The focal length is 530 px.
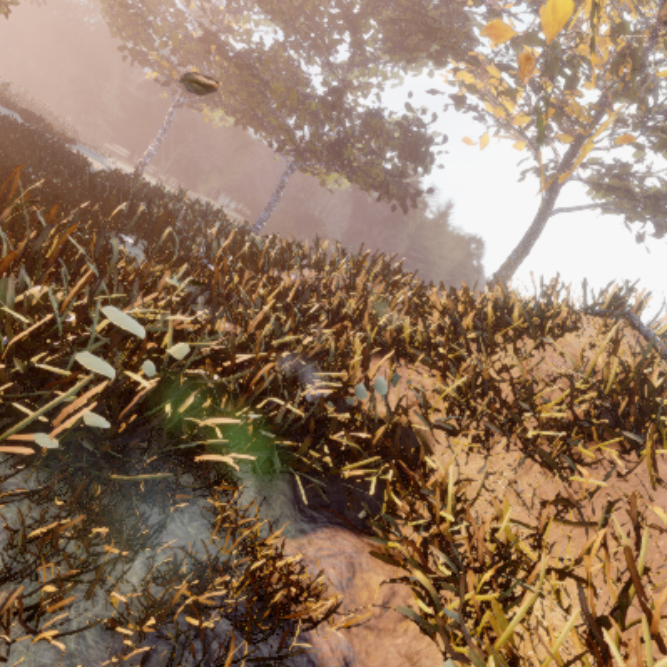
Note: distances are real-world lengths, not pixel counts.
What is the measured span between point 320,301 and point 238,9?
35435mm

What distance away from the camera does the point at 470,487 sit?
785cm

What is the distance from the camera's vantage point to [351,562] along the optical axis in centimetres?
656

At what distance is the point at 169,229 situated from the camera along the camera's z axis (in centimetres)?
1207

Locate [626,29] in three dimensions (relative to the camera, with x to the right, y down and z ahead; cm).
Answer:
(1027, -1064, 1849)

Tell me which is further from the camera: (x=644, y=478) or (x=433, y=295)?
(x=433, y=295)

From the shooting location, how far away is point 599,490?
734cm

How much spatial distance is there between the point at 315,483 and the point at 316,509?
0.46 m

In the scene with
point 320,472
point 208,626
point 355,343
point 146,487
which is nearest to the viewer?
point 208,626

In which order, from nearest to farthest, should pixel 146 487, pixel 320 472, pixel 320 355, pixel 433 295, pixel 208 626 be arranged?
1. pixel 208 626
2. pixel 146 487
3. pixel 320 472
4. pixel 320 355
5. pixel 433 295

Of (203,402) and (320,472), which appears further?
(320,472)

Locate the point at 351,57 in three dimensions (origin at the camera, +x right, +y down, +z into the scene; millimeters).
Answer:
(1171, -16707, 32597)

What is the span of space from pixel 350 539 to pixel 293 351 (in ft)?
11.0

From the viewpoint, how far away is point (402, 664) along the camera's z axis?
573cm

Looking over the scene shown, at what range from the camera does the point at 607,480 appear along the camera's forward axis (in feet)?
24.4

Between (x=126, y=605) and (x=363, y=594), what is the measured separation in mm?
3069

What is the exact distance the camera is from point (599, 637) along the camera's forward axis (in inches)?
170

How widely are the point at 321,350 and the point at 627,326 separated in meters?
6.63

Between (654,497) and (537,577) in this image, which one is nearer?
(537,577)

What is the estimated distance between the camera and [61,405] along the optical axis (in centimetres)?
582

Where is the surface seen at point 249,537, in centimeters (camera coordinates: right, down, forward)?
(-88, 217, 568)

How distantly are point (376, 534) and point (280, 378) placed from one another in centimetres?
256

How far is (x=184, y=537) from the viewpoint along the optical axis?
5.48 meters
